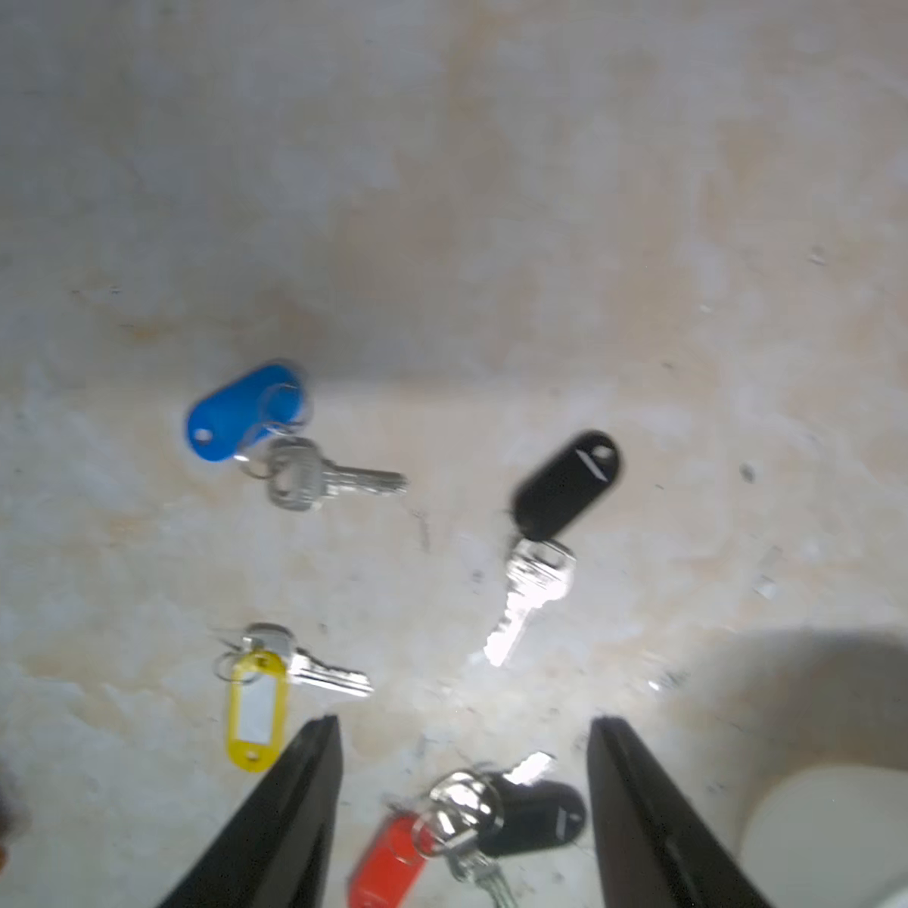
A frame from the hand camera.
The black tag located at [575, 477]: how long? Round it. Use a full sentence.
Based on the photo, the length of the black tag located at [575, 477] is estimated at 0.05 meters.

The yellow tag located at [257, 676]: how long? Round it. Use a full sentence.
Based on the photo, the length of the yellow tag located at [257, 676] is estimated at 0.05 meters.

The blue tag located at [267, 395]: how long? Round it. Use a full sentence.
Based on the photo, the length of the blue tag located at [267, 395] is estimated at 0.05 meters.

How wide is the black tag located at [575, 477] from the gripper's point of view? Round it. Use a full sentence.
A gripper closing on the black tag located at [575, 477] needs an opening of about 0.02 meters.

